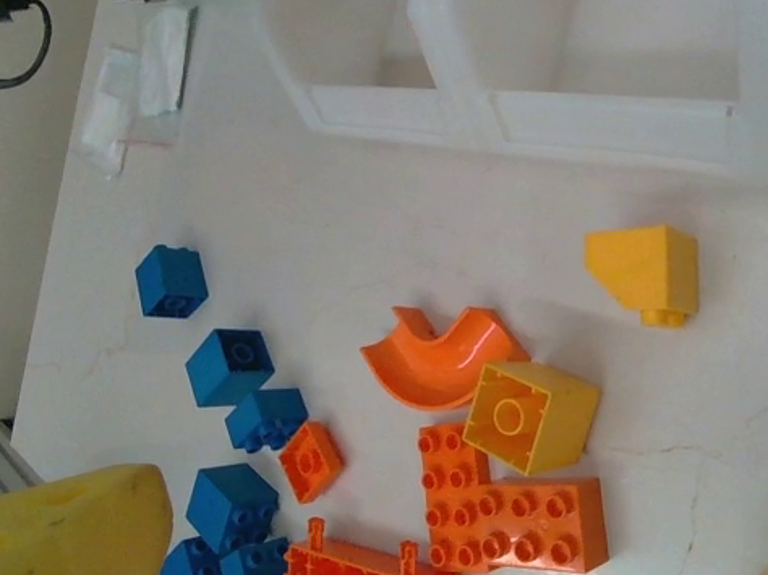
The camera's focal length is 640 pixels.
Should a rope on the orange brick located at (519, 522) be pulled rightwards to centre it in the frame? -> no
Would panning the wrist camera slightly left bring the orange brick located at (519, 522) nearer the image centre? -> no
